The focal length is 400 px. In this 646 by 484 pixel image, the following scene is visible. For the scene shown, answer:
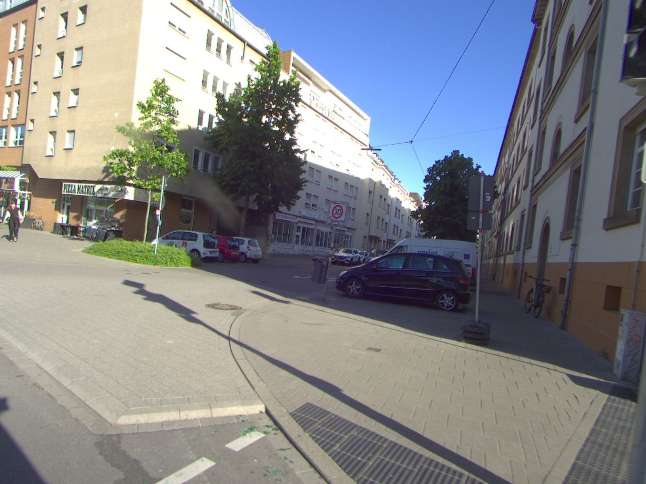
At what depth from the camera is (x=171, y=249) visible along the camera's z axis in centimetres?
1664

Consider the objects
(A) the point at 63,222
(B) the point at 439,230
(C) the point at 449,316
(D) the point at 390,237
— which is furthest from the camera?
(D) the point at 390,237

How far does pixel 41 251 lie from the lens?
50.4 ft

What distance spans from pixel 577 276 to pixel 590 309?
149cm

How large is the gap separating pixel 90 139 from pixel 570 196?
26.7 m

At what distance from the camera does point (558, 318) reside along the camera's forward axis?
10.7 metres

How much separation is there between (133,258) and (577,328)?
14.5 m

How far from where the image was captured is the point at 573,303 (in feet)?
31.0

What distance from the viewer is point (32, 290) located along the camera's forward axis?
774 cm

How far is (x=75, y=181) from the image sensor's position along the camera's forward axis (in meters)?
26.3

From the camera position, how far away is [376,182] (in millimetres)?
58819

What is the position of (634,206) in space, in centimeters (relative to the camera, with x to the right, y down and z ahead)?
(565, -62, 747)

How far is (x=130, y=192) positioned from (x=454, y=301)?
800 inches

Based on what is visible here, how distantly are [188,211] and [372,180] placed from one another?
3265 centimetres

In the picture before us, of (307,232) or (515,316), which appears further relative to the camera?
(307,232)

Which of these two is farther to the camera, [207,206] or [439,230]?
[207,206]

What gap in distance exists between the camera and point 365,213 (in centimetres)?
5570

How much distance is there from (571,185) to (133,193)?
22641mm

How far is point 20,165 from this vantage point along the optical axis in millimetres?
31267

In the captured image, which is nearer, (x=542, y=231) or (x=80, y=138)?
(x=542, y=231)

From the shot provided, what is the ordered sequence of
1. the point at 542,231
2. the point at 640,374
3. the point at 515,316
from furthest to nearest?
1. the point at 542,231
2. the point at 515,316
3. the point at 640,374

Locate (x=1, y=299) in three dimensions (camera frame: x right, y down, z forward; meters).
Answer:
(-5.60, 0.95, 6.70)

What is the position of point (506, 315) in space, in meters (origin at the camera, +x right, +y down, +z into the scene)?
(5.29, 2.04, 11.68)
